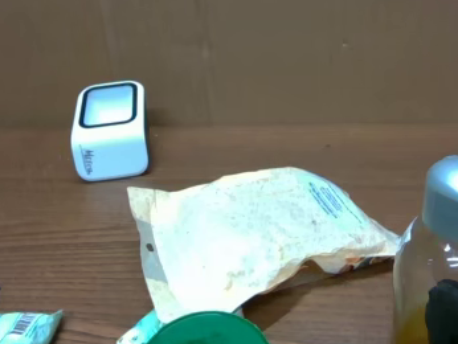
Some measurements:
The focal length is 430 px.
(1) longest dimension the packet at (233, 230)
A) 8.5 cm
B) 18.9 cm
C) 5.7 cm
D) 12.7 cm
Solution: B)
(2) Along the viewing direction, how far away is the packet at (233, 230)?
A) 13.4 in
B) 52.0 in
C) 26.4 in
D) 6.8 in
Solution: A)
